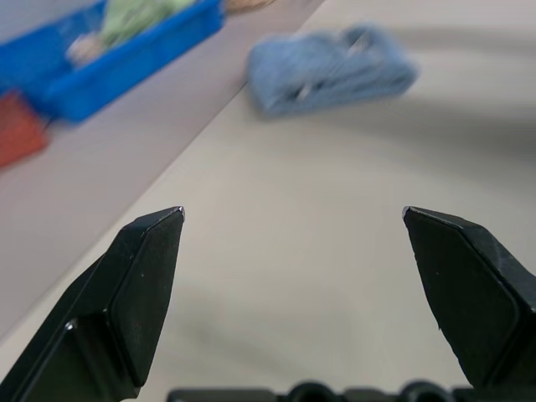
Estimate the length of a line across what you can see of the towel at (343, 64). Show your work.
Actual size: about 18.3 cm
Edges: (247, 82), (404, 53)
Size in the image = sqrt((404 - 247)^2 + (82 - 53)^2) = 160 px
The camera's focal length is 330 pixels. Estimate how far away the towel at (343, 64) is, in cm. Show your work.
Depth = focal length * actual size / size in the image = 330 * 18.3 / 160 = 37.7 cm
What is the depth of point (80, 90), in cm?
40.4
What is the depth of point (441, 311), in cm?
8.2
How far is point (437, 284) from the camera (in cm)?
8.5
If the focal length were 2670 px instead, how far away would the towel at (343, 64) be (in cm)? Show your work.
Depth = focal length * actual size / size in the image = 2670 * 18.3 / 160 = 305.4 cm
